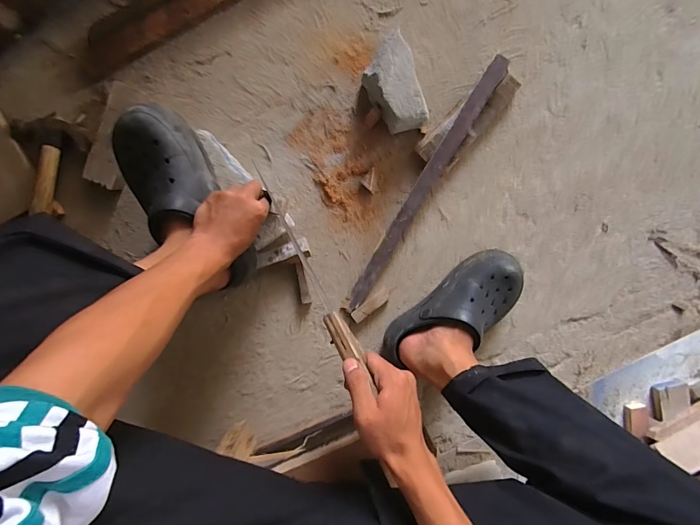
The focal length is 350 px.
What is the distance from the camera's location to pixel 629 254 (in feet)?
2.163

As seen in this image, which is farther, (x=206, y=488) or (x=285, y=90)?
(x=285, y=90)

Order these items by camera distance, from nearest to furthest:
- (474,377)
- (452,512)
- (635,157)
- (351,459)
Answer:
(452,512), (351,459), (474,377), (635,157)

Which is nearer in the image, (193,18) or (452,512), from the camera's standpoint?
(452,512)

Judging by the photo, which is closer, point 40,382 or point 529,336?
point 40,382

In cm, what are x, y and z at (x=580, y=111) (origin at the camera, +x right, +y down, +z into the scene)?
(41.5, -27.3, 63.1)

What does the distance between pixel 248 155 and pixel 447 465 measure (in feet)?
2.290

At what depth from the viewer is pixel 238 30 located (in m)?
0.605

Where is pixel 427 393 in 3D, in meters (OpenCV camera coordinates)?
(0.153, 0.258, 0.686)

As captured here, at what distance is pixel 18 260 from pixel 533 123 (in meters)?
0.748

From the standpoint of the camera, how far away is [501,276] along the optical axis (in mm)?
580

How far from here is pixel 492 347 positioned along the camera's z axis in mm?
672

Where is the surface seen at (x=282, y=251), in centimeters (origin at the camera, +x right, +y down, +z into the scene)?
(-11.9, -2.0, 61.6)

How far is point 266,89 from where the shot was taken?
615 millimetres

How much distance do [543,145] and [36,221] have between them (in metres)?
0.744

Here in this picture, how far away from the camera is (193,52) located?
60.6 cm

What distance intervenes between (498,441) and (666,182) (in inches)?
22.85

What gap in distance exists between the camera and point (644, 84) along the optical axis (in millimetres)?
628

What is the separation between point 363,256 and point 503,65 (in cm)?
39.5

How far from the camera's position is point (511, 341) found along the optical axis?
66.9 centimetres

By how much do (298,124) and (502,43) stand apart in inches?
15.16

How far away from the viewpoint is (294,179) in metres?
0.632

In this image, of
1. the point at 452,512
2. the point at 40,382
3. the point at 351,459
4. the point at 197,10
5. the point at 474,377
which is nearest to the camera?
the point at 40,382
